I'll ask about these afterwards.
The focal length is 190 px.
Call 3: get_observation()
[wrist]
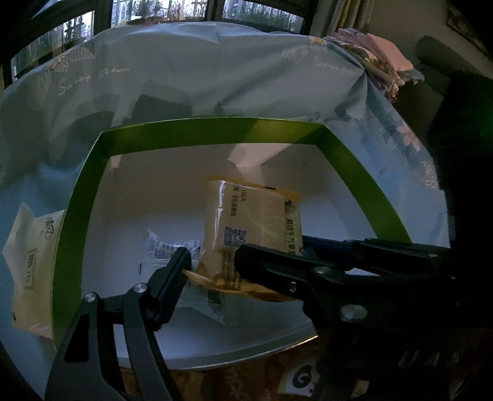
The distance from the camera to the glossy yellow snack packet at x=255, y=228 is 4.3 in.
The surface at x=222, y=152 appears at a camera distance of 8.2 in.
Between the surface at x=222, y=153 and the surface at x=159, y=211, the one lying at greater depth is the surface at x=222, y=153.
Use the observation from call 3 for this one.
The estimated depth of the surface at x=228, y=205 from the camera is 4.6 in.
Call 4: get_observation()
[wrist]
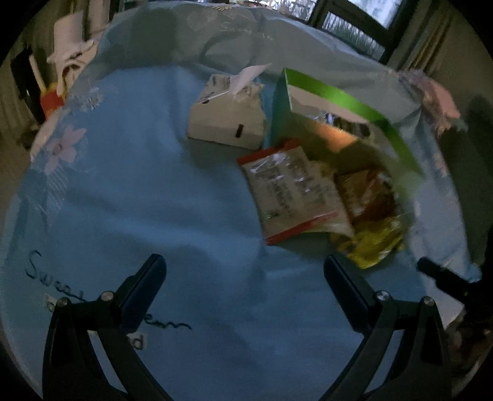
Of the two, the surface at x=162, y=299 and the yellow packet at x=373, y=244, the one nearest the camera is the surface at x=162, y=299.
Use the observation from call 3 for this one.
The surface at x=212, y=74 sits 11.4 in from the camera.
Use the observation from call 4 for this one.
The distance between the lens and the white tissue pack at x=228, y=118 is 7.7 in.
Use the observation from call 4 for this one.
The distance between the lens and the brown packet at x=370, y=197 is 7.5 in.
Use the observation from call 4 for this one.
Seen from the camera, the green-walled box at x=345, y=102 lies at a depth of 12.2 in.
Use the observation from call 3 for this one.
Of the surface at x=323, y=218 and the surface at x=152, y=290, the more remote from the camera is the surface at x=323, y=218.
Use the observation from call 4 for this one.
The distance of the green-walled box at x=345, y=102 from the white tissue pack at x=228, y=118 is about 10.8 in.
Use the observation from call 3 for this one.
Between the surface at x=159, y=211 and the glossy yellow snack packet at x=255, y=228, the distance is 4.4 in.
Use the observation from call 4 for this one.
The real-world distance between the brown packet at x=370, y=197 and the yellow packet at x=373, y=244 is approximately 2.2 in.
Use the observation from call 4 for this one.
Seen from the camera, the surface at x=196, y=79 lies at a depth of 12.2 in.
